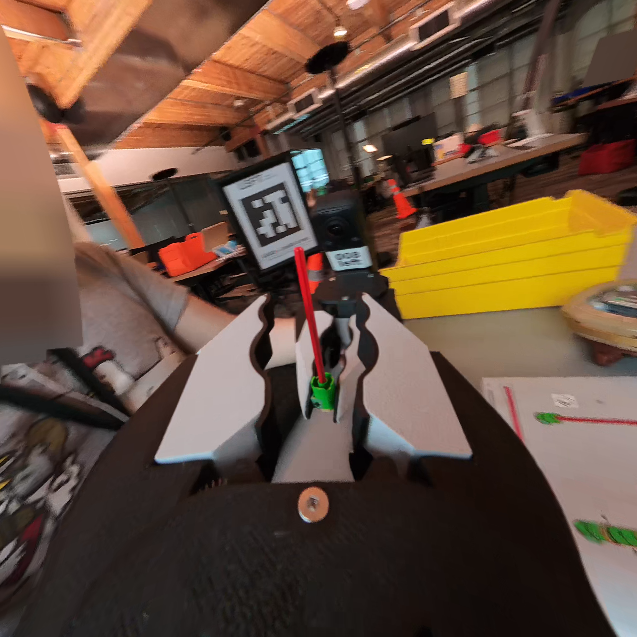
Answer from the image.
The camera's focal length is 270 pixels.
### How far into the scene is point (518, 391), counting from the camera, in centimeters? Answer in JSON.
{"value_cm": 26.8}

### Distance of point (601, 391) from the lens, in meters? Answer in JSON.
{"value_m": 0.240}

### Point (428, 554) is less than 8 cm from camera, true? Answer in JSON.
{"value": true}

